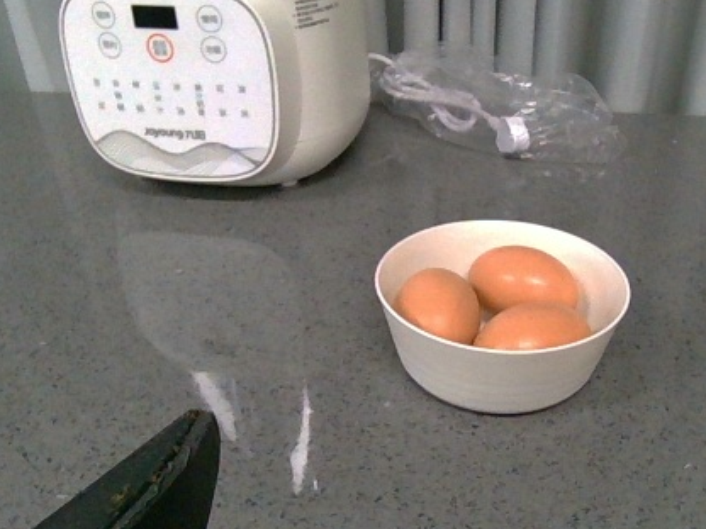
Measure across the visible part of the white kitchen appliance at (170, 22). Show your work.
Real size ≈ 20.7 cm
Edges: (60, 27), (362, 16)
Apparent size = √((362 - 60)² + (27 - 16)²) = 302 px
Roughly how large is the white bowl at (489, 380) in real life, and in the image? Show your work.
Real size ≈ 10.5 cm
Edges: (386, 317), (621, 317)
Apparent size = 621 - 386 = 235 px
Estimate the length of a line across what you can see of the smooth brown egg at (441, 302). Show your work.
Real size ≈ 4.0 cm
Edges: (404, 284), (479, 321)
Apparent size = √((479 - 404)² + (321 - 284)²) = 84 px
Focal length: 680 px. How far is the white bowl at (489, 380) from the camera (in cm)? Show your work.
Depth = focal length · real size / apparent size = 680 · 10.5 / 235 = 30.4 cm
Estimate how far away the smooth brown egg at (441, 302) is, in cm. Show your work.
Depth = focal length · real size / apparent size = 680 · 4.0 / 84 = 32.4 cm
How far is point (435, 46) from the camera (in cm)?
67.9
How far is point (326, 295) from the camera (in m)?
0.391
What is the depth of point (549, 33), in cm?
67.2
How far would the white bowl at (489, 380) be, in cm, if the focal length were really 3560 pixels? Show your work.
Depth = focal length · real size / apparent size = 3560 · 10.5 / 235 = 159.1 cm
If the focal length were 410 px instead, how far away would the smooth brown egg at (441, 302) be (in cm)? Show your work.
Depth = focal length · real size / apparent size = 410 · 4.0 / 84 = 19.5 cm
